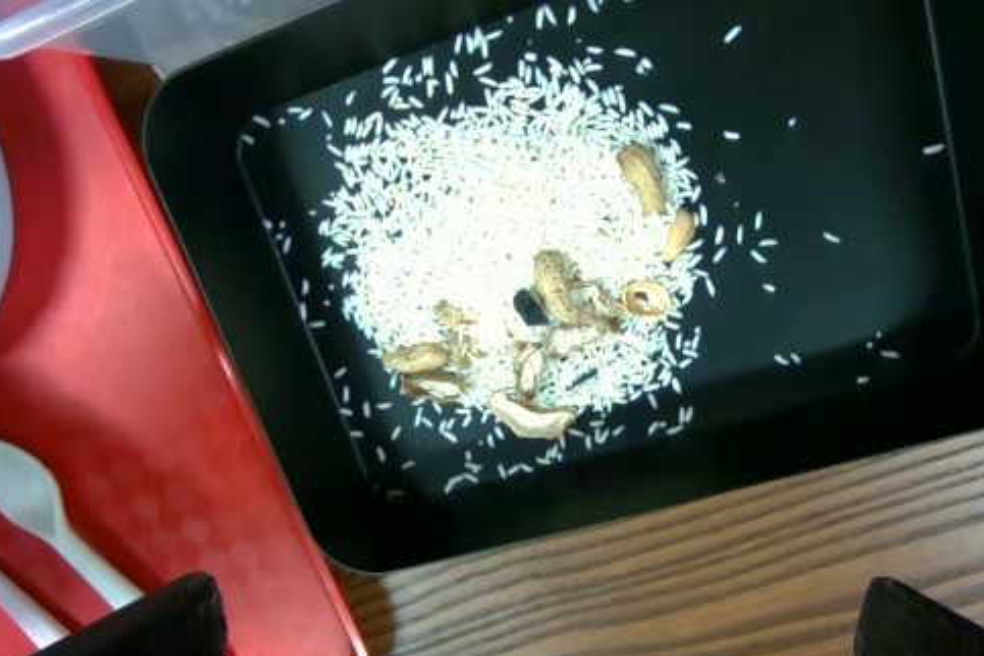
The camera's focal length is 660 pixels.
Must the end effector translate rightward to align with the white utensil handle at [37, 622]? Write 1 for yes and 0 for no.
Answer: 0
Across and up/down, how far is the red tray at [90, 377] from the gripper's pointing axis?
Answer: The gripper should go 19.4 centimetres to the left and 5.1 centimetres down.
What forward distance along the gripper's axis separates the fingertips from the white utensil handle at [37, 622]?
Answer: 16.2 centimetres forward.
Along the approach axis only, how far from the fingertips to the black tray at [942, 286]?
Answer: 15.8 centimetres or so.
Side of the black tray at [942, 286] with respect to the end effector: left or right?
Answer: Right, I think.
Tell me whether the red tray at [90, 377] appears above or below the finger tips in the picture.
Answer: The red tray at [90, 377] appears above the finger tips in the picture.
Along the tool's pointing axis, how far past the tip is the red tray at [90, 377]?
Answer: 18.1 centimetres.
